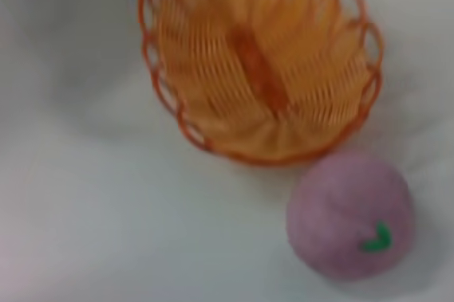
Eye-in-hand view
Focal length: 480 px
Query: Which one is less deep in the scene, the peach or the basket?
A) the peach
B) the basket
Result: A)
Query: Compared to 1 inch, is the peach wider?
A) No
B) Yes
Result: B)
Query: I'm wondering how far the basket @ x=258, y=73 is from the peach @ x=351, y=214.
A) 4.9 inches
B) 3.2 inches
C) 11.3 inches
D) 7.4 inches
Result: A)
